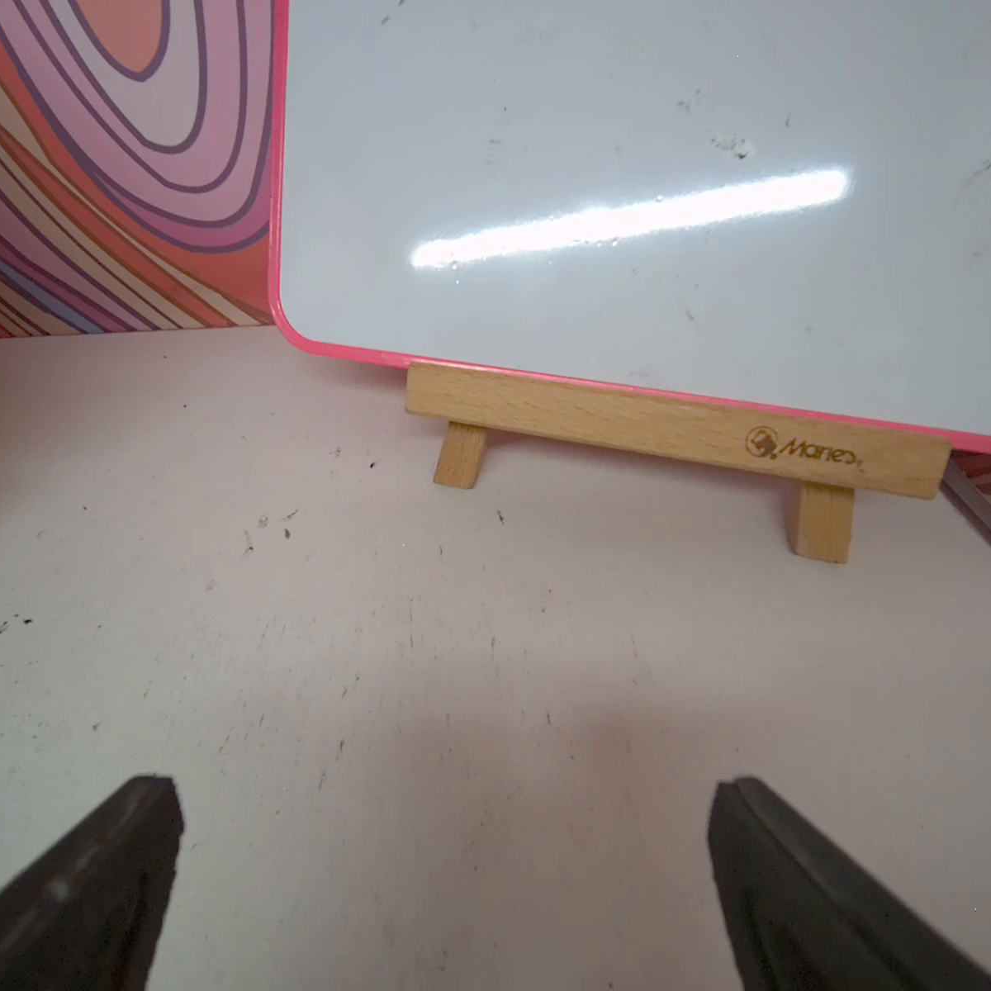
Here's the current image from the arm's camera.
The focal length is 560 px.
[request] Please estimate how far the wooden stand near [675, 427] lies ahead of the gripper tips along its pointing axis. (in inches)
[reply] 5.4in or so.
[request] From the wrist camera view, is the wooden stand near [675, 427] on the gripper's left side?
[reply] no
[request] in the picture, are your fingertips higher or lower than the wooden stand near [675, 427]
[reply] The fingertips are lower in the picture.
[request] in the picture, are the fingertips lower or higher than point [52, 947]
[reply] The fingertips are higher in the picture.
